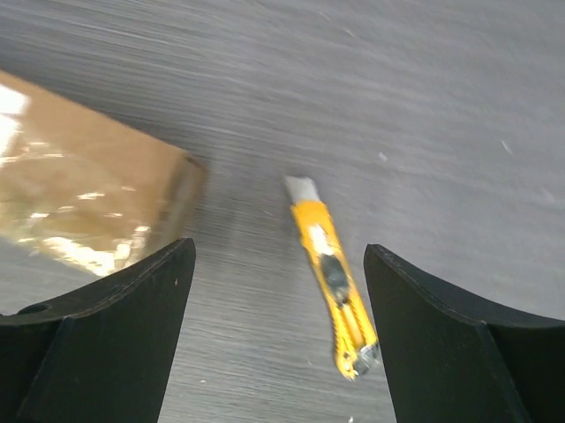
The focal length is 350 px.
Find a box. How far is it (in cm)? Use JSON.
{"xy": [97, 194], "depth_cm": 16.3}
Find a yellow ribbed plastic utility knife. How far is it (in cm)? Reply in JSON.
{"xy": [356, 335], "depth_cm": 23.9}
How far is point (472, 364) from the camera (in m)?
0.07
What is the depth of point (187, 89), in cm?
23.7
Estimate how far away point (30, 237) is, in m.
0.16
